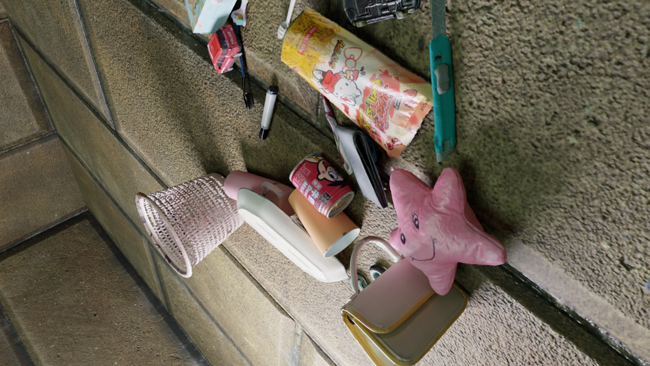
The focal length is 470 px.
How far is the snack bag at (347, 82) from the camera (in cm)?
60.5
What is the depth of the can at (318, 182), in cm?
76.3
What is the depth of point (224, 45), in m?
0.783
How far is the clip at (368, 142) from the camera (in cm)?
67.5
